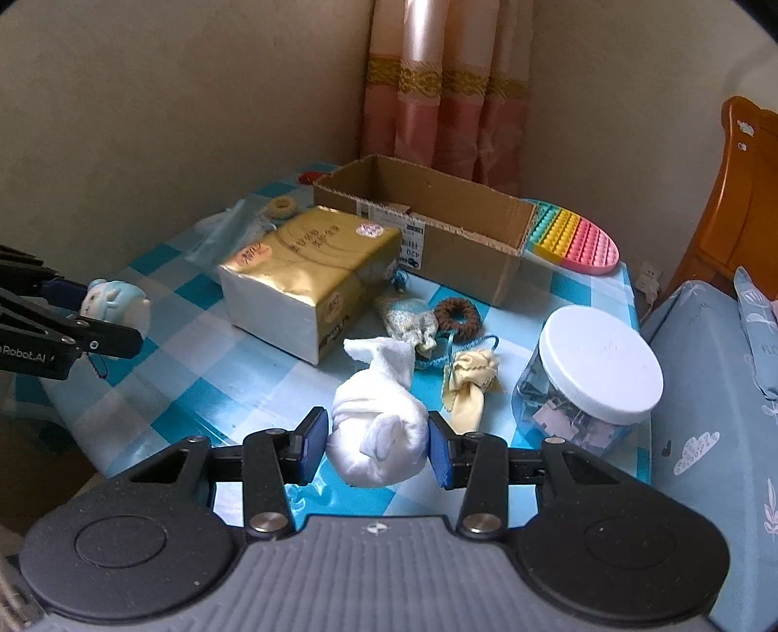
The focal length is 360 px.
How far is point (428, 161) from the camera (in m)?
0.611
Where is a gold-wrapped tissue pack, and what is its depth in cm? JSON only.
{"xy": [311, 272], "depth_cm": 25.5}
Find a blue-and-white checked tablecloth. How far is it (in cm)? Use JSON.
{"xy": [204, 398], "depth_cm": 23.9}
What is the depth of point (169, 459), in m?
0.077
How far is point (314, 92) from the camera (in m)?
0.518
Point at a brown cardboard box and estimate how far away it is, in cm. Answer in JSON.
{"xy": [437, 228], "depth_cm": 32.0}
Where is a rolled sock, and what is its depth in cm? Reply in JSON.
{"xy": [380, 428], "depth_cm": 12.0}
